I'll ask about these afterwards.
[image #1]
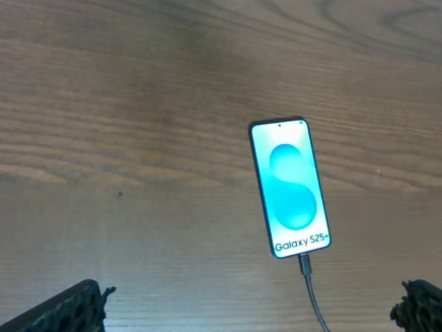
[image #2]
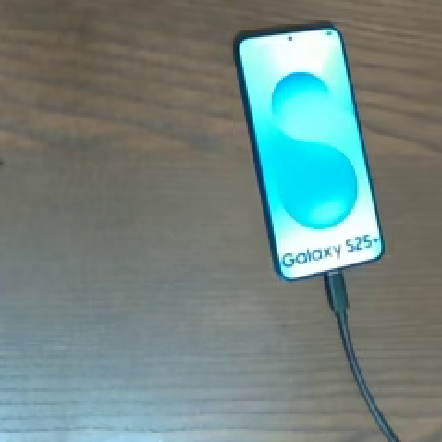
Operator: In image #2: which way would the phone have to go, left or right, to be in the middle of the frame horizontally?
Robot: Left
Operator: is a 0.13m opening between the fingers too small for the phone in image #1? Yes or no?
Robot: No
